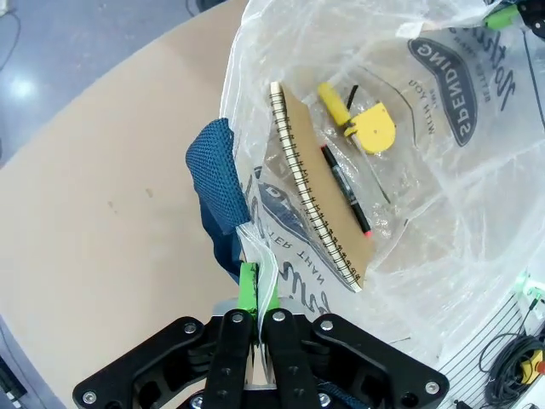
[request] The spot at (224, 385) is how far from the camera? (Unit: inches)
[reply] Depth: 2.9 in.
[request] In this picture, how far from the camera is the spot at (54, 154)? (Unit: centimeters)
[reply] Roughly 37.1 cm.
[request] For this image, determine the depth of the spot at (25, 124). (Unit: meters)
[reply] I'd estimate 1.173 m.
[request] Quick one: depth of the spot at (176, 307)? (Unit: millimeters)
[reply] The camera is 388 mm from the spot at (176, 307).
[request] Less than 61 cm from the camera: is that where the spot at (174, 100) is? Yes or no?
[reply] yes
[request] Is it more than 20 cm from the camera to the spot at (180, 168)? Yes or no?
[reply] yes
